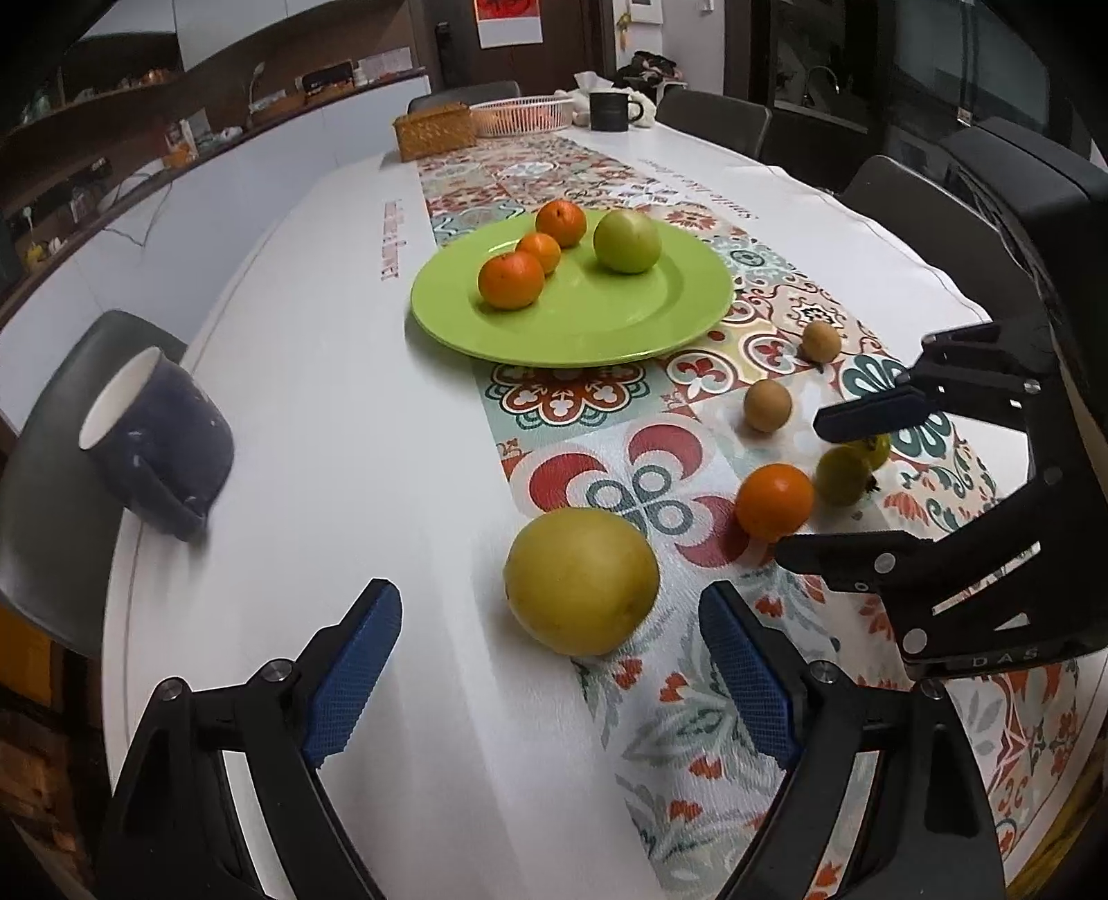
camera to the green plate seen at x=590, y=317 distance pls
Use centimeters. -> 25.2 centimetres
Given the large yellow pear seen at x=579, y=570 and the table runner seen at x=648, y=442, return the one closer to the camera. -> the large yellow pear
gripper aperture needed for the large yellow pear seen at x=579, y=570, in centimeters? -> 4.8 centimetres
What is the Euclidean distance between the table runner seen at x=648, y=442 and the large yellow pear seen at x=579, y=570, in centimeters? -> 9.9 centimetres
